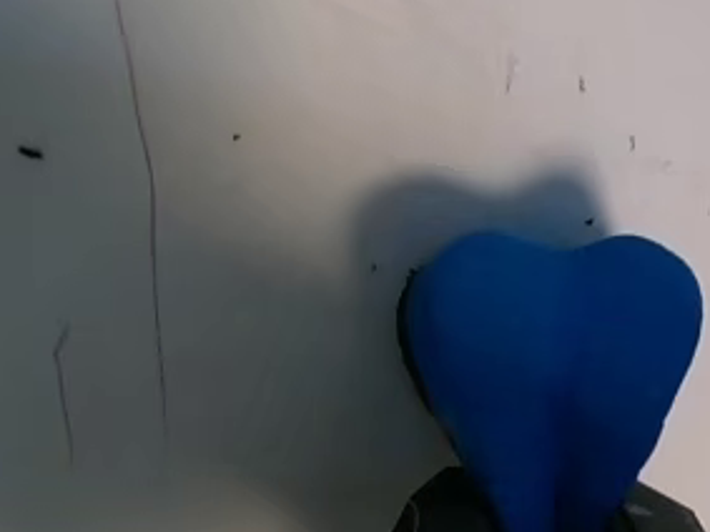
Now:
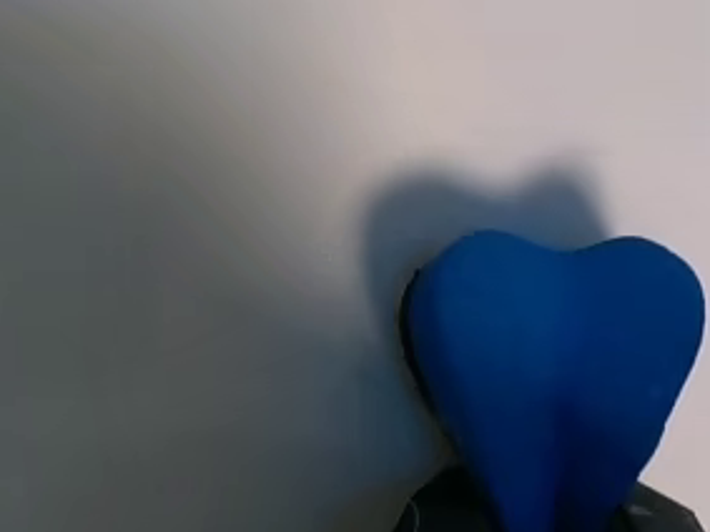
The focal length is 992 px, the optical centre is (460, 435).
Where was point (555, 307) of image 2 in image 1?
moved
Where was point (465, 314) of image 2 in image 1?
moved
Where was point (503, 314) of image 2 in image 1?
moved
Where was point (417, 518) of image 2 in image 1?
on the gripper
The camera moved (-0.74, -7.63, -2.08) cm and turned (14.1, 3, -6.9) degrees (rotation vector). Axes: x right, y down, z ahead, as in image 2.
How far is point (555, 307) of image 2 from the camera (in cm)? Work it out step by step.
Match in image 1: it moved, so can't triangulate
Estimated depth ≈ 11.3 cm
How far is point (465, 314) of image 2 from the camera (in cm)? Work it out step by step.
Match in image 1: it moved, so can't triangulate
Estimated depth ≈ 11.0 cm
